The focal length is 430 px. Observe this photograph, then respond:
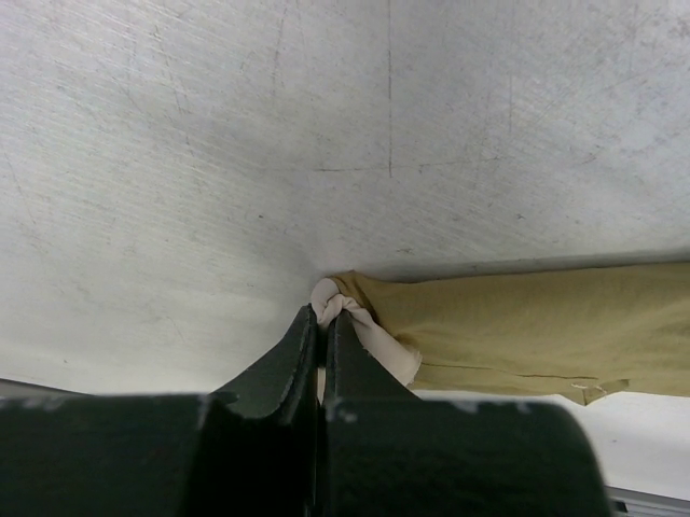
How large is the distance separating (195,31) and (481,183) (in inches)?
2.98

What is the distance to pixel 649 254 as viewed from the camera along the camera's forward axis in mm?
132

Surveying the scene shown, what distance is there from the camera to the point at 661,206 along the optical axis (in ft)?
0.38

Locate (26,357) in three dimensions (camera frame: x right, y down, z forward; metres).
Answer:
(-0.154, 0.046, 0.204)

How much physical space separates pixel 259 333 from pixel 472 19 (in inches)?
5.43

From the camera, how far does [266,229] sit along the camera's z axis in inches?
5.03

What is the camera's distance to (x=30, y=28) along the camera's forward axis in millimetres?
83

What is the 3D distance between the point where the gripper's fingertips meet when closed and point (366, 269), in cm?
2.1

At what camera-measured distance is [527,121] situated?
0.316ft

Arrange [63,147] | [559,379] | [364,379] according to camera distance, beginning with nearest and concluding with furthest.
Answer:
[364,379]
[63,147]
[559,379]

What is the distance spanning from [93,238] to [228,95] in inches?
2.85

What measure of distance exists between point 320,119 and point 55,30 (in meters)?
0.06

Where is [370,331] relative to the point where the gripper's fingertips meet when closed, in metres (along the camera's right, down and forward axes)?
(0.015, 0.007, 0.000)

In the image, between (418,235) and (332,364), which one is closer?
(332,364)

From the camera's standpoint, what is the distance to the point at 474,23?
8.0cm

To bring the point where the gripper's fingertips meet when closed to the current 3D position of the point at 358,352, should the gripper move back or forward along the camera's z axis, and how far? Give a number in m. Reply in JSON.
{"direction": "back", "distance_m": 0.051}

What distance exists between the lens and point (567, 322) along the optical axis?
0.481 ft

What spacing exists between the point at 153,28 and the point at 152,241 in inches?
2.69

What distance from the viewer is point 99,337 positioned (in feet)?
0.61

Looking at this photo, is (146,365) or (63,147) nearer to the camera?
(63,147)

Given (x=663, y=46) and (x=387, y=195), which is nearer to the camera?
(x=663, y=46)

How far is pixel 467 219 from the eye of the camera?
0.400ft

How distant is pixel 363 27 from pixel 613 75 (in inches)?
2.10

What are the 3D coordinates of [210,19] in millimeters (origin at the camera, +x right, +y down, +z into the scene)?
(-25, -47, 81)

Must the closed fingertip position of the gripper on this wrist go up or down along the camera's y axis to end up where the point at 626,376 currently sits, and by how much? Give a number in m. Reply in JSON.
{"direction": "down", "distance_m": 0.034}

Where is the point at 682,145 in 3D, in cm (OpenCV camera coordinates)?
(8.2, -2.8, 10.1)

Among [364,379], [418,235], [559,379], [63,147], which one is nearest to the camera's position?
[364,379]
